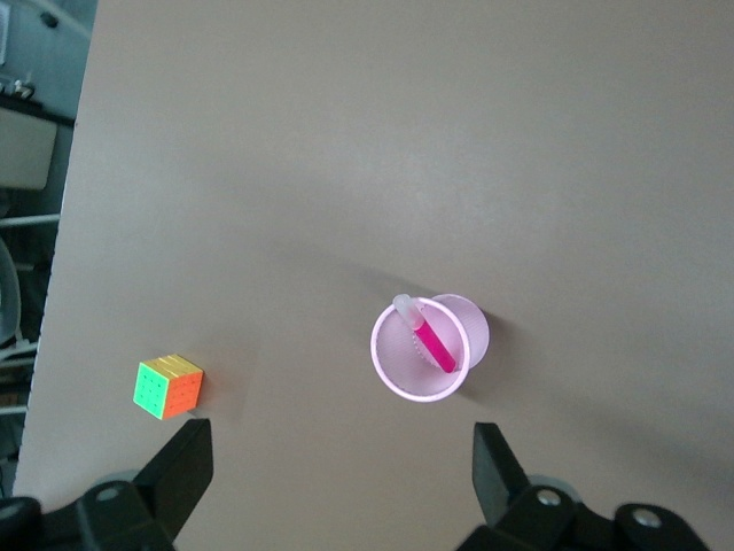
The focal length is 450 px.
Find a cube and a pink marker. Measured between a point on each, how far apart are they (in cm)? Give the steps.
Cube: pixel (169, 381), depth ≈ 57.7 cm
Pink marker: pixel (404, 303), depth ≈ 37.0 cm
Offset across the image ≈ 31.2 cm
Depth offset = 57.7 - 37.0 = 20.7 cm
Straight-line distance = √(offset across the image² + depth offset²) = √(31.2² + 20.7²) = 37.4 cm
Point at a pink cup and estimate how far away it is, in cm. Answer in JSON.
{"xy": [408, 370], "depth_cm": 43.5}
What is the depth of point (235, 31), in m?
0.575
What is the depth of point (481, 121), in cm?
44.2
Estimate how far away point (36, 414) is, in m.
0.827
